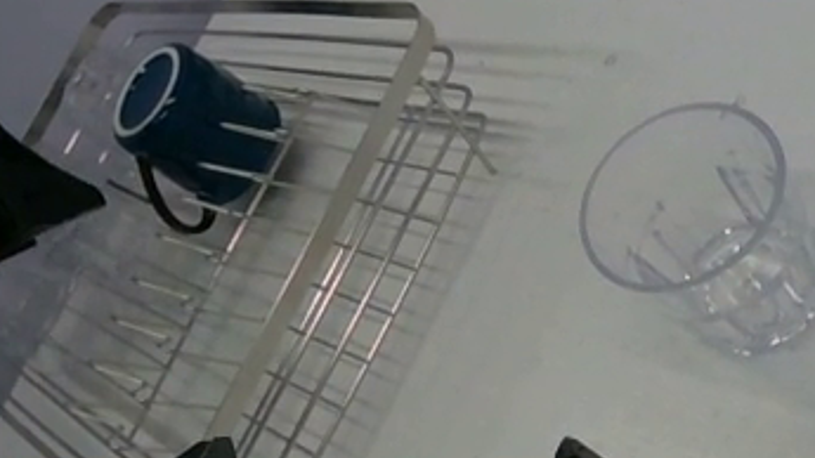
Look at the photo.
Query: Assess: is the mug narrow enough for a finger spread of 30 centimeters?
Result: yes
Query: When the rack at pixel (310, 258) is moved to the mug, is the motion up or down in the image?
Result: up
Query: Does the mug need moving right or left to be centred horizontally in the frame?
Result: right
